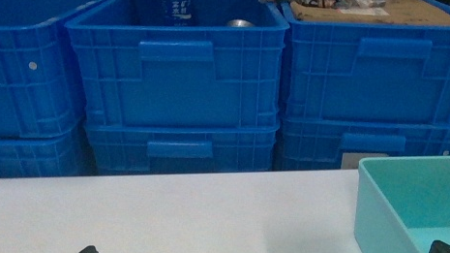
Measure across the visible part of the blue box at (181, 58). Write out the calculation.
True size ≈ 29.0 cm
Edges: (78, 58), (280, 58)
Apparent size = 280 - 78 = 202 px
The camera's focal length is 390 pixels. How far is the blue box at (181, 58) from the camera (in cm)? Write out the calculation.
Distance from the camera = focal length · true size / apparent size = 390 · 29.0 / 202 = 56.0 cm
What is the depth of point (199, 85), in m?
0.58
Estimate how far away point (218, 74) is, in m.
0.57
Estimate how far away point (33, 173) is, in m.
0.60
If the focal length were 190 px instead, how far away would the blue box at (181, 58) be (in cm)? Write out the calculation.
Distance from the camera = focal length · true size / apparent size = 190 · 29.0 / 202 = 27.3 cm
